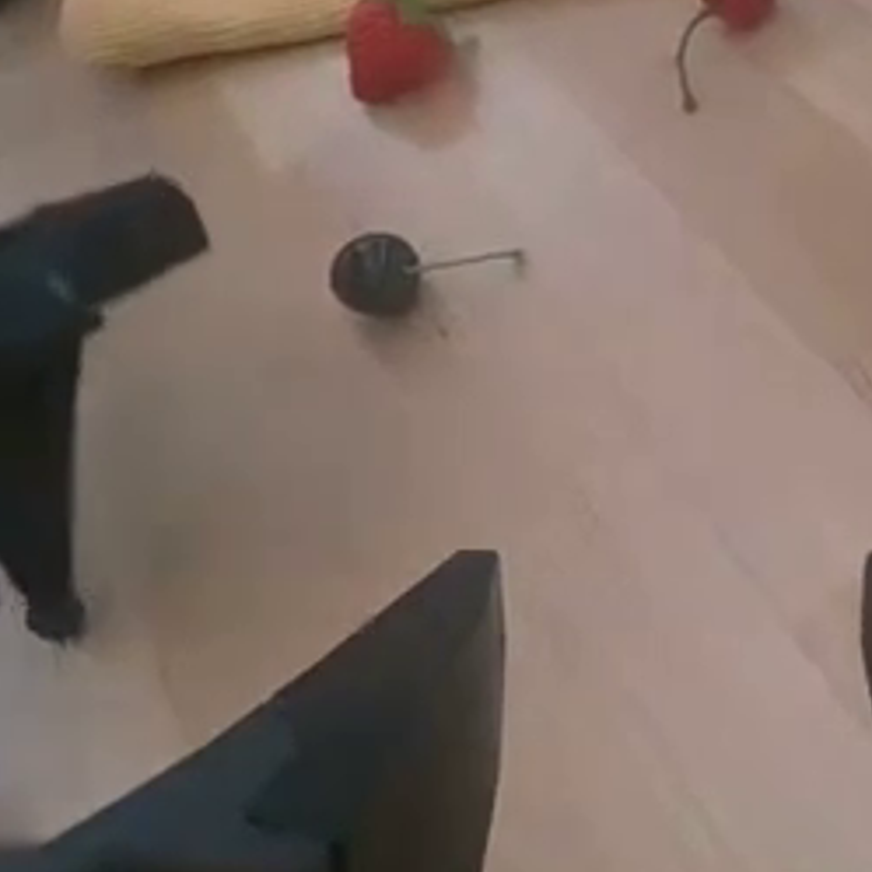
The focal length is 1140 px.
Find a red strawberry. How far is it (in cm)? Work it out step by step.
Location: (393, 33)
Edges: (349, 25), (446, 33)
Apparent span = sqrt((446 - 349)**2 + (33 - 25)**2) = 97 px
Actual span ~ 3.2 cm
Depth = focal length * actual span / apparent span = 1140 * 3.2 / 97 = 37.6 cm
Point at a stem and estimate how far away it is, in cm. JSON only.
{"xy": [705, 15], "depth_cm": 35.8}
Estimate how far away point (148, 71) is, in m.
0.454
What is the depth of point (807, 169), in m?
0.314
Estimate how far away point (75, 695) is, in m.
0.311
